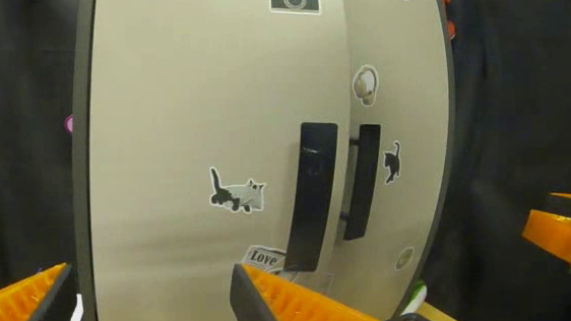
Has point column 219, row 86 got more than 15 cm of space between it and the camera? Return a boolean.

True

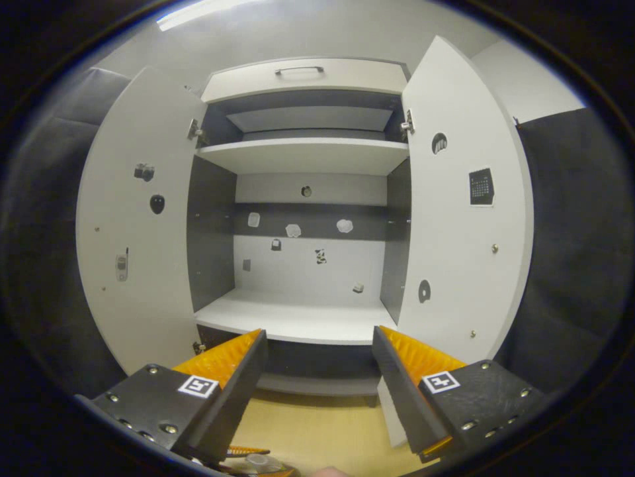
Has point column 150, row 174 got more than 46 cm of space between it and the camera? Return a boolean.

False

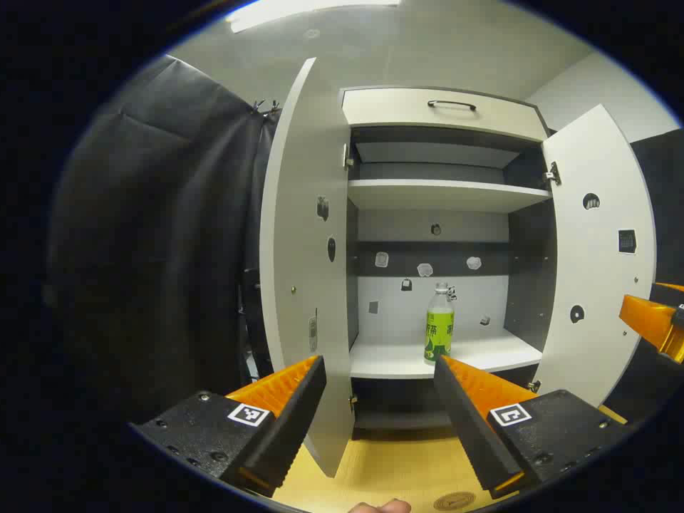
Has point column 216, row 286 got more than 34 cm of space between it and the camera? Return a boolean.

True

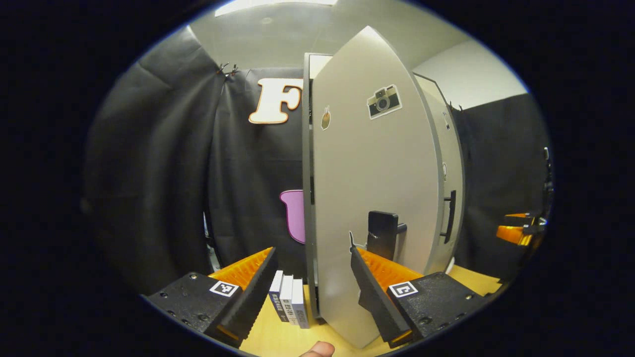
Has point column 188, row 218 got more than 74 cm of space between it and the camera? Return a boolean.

False

